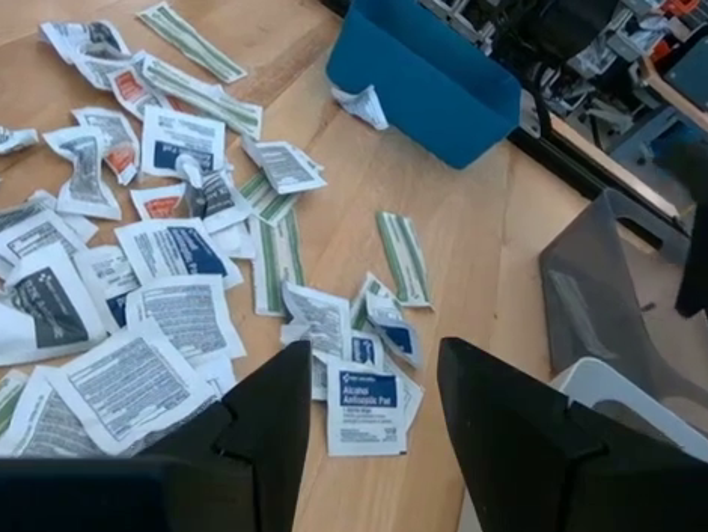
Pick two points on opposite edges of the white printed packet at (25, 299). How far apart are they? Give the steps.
Real size ≈ 4.3 cm
Opposite edges: (18, 264), (39, 360)
Size in pixels = √((39 − 18)² + (360 − 264)²) = 98 px
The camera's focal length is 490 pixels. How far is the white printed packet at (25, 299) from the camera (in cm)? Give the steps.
Depth = focal length × real size ÷ size in pixels = 490 × 4.3 ÷ 98 = 21.5 cm
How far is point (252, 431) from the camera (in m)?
0.06
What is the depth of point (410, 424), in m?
0.28
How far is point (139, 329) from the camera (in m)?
0.23
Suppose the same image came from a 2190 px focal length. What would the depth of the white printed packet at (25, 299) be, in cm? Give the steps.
Depth = focal length × real size ÷ size in pixels = 2190 × 4.3 ÷ 98 = 96.1 cm
